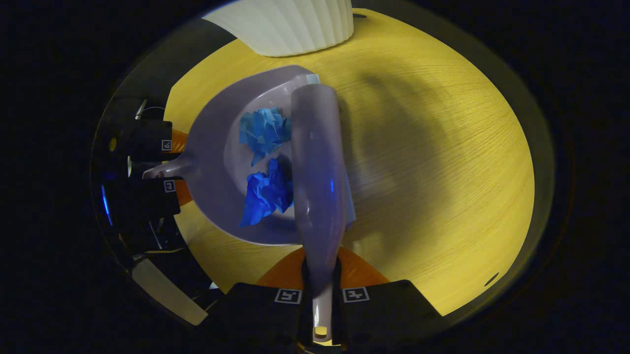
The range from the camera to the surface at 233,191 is 192 millimeters.
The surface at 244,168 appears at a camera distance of 190 millimeters.
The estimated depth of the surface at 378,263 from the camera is 162 millimeters.
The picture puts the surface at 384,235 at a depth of 159 millimeters.
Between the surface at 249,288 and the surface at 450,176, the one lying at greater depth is the surface at 450,176.
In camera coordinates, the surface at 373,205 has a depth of 159 millimeters.
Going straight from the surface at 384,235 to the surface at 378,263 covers 47 millimeters.
